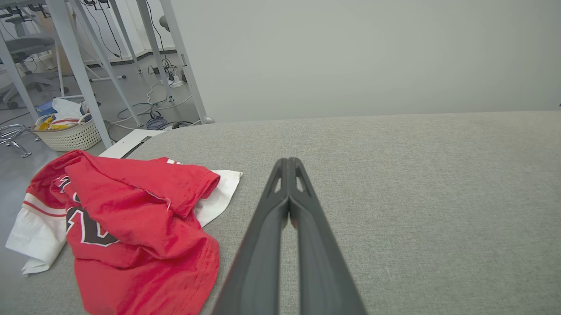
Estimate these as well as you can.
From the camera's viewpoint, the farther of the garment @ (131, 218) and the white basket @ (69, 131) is the white basket.
